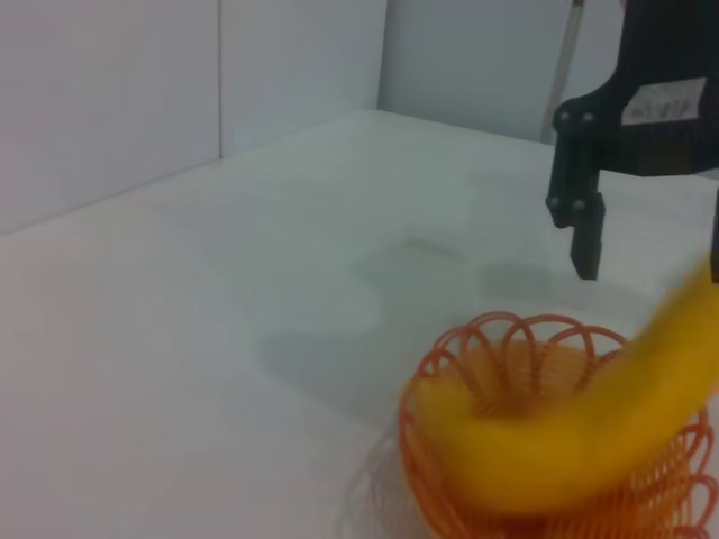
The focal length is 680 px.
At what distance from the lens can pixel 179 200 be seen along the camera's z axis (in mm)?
591

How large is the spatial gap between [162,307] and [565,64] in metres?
0.634

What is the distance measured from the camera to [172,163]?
0.631 m

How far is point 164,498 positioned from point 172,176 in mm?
403

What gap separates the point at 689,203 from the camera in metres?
0.711

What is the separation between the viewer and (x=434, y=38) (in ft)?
2.994

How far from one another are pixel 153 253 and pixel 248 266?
0.071 meters

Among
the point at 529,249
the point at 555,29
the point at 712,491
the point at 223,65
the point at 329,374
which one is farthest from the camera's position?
the point at 555,29

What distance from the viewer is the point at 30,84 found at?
1.550 ft

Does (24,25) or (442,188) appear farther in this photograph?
(442,188)

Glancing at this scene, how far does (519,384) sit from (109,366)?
219mm

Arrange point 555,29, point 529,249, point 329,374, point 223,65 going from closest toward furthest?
1. point 329,374
2. point 529,249
3. point 223,65
4. point 555,29

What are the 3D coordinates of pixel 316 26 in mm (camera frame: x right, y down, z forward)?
(-40, -276, 769)

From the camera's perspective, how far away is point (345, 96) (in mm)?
883

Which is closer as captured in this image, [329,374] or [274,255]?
[329,374]

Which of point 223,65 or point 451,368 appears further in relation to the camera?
point 223,65

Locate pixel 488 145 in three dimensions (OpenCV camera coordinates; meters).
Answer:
(0.169, -0.158, 0.849)

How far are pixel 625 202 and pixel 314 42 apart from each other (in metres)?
0.379

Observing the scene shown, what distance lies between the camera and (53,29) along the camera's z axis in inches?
18.66

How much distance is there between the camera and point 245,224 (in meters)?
0.560

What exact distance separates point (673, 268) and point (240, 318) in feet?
1.167

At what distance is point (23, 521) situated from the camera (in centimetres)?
27.5

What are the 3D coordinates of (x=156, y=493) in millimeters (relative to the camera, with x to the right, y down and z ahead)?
(-83, 94, 294)
